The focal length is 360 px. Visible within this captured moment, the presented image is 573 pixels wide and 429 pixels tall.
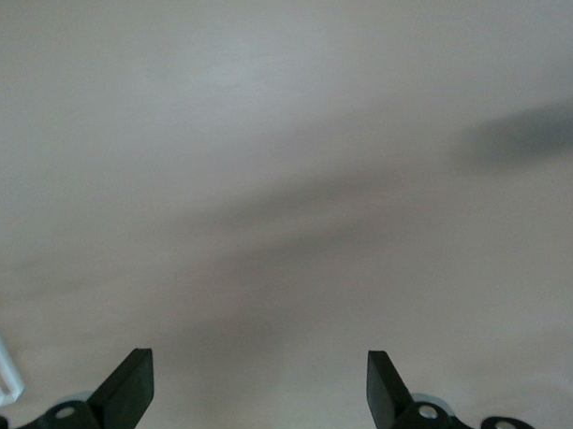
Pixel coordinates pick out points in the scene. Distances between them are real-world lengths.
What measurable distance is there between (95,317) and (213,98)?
376 mm

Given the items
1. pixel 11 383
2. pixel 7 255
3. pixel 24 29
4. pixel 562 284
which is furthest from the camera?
pixel 562 284

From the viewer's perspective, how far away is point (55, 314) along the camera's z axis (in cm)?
54.6

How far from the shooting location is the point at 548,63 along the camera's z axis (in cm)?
51.8

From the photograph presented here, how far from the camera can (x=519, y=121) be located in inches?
20.98

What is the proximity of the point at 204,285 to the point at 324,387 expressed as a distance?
0.890 feet

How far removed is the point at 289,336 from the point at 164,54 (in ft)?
1.485

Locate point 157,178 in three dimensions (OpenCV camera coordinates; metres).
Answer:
(-0.182, -0.050, 0.513)

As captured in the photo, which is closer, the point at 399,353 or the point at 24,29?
the point at 24,29

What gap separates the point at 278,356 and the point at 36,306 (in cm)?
38.2

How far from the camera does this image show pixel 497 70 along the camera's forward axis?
20.26 inches

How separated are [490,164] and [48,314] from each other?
708 mm

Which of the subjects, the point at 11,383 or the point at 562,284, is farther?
the point at 562,284

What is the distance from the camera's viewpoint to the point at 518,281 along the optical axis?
59.2cm

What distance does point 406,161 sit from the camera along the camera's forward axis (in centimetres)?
53.4

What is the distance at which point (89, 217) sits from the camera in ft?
1.697

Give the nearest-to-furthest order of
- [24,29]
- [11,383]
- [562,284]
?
[24,29] → [11,383] → [562,284]

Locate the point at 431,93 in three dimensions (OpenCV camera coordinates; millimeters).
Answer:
(205, -171, 515)

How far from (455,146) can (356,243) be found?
20.4 centimetres

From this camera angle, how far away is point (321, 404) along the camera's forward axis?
0.616 meters

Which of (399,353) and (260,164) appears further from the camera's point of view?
(399,353)

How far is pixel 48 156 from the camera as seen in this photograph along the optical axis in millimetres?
495

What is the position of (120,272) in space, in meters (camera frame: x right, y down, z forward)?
(-0.249, 0.087, 0.539)
